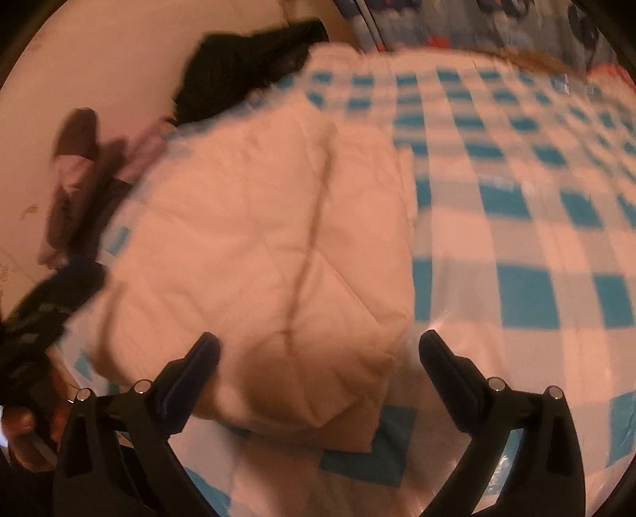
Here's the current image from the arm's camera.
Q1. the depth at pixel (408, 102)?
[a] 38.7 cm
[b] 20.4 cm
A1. [a]

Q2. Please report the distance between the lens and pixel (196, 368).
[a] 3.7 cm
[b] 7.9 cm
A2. [b]

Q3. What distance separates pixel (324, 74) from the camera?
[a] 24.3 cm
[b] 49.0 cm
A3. [b]

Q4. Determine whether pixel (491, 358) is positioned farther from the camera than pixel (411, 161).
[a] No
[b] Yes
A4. [a]

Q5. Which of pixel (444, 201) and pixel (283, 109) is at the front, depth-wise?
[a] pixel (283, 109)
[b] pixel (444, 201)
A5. [a]

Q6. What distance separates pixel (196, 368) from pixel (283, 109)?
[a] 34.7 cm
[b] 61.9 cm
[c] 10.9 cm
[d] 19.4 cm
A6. [d]

